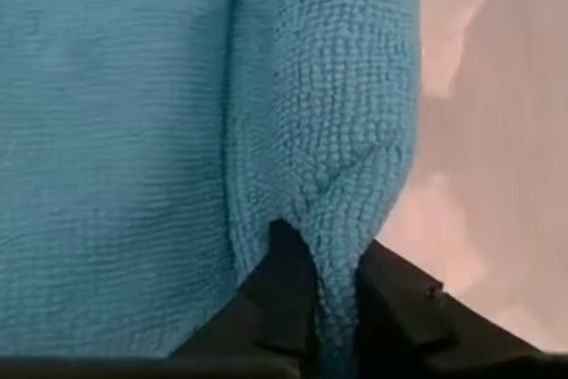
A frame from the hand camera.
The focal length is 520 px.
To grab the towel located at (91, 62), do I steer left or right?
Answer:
I'd say left.
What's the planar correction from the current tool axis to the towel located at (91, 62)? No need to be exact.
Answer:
Shift 5 cm left and 4 cm up.
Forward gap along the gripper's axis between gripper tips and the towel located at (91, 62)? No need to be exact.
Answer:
2 cm forward.
